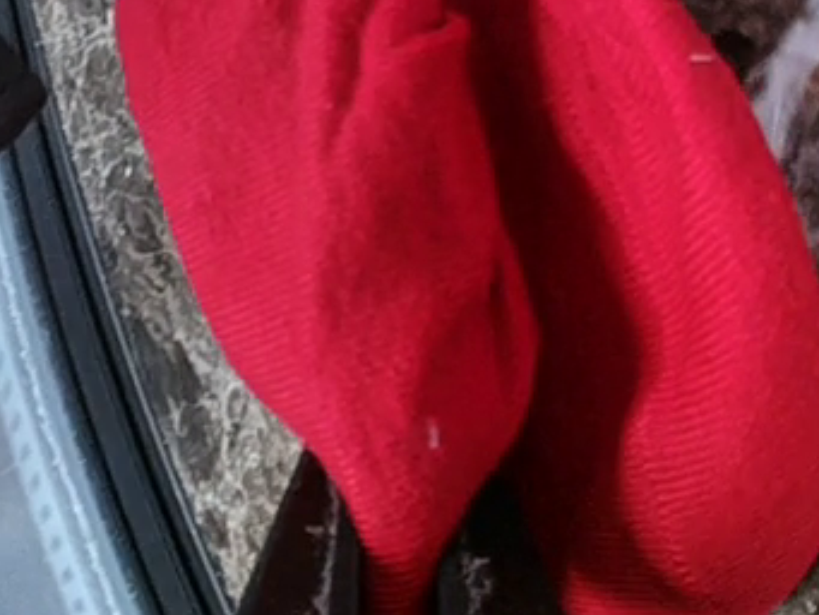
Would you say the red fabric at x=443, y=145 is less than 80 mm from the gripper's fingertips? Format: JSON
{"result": true}
